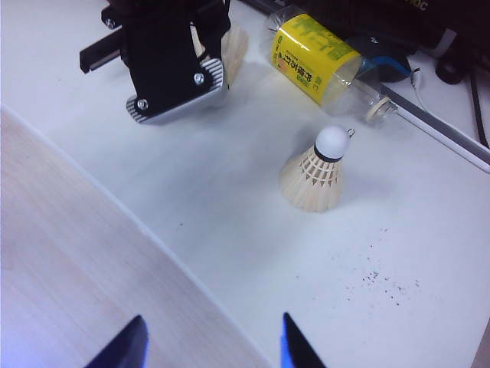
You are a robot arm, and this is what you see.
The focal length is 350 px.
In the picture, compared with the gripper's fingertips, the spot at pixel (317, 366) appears lower.
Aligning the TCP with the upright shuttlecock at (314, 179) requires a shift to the right.
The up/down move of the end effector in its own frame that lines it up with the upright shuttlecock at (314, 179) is 8 cm down.
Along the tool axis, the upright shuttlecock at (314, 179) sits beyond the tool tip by 20 cm.
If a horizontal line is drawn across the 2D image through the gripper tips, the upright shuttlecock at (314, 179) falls above it.
